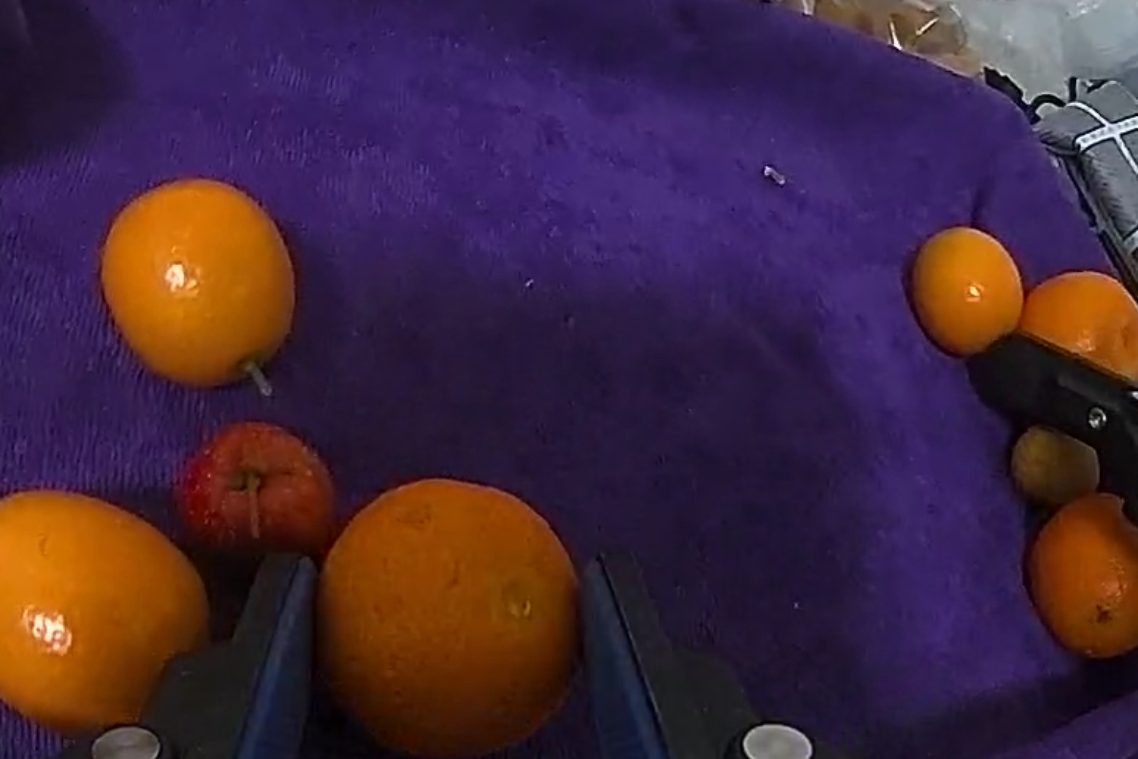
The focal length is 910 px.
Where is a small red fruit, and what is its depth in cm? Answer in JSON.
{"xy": [258, 489], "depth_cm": 12.4}
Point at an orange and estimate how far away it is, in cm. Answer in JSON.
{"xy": [447, 615], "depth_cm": 10.6}
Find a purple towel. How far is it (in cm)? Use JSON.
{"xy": [465, 150], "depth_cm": 20.1}
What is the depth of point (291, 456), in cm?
12.9
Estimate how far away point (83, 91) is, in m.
0.17
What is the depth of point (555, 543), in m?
0.12
